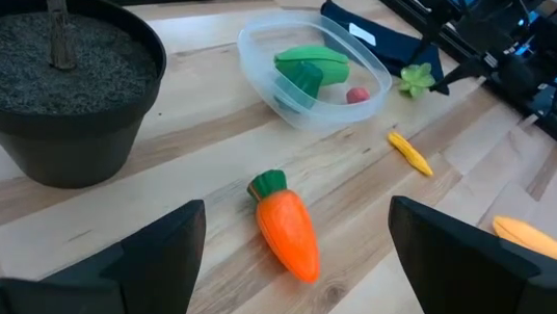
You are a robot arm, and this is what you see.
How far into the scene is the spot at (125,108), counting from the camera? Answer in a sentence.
The camera sees the spot at (125,108) at a depth of 0.189 m.
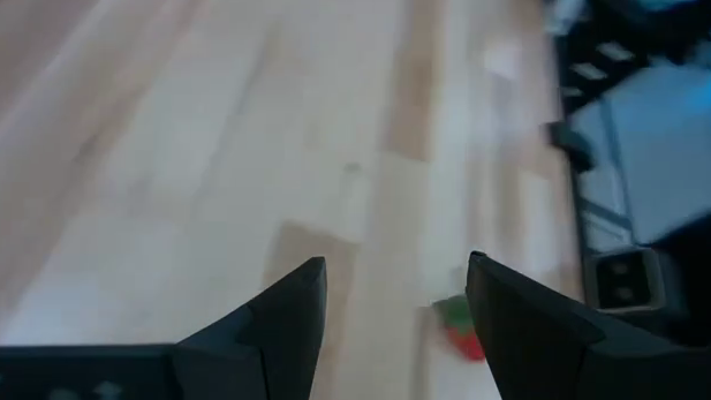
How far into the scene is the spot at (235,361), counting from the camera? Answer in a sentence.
The camera sees the spot at (235,361) at a depth of 0.049 m.
